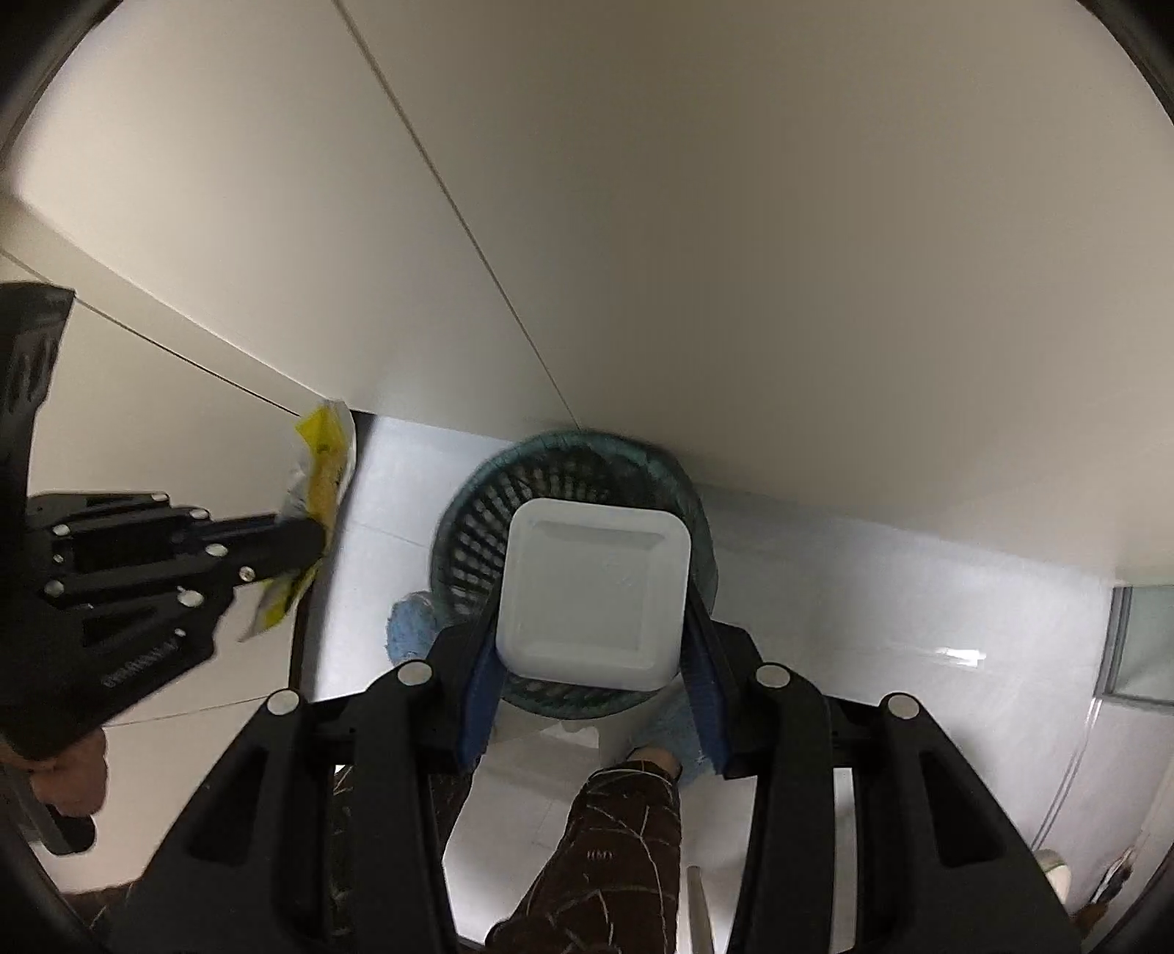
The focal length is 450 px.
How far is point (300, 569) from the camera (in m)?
0.14
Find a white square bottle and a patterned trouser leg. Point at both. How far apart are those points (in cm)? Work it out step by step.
White square bottle: at (595, 591), depth: about 9.4 cm
Patterned trouser leg: at (617, 845), depth: about 35.2 cm
Difference in the image plane: about 35.4 cm
Depth difference = 35.2 - 9.4 = 25.8 cm
Straight-line distance = sqrt(difference in the image plane^2 + depth difference^2) = sqrt(35.4^2 + 25.8^2) = 43.8 cm
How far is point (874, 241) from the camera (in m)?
0.12
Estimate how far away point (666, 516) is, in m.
0.10
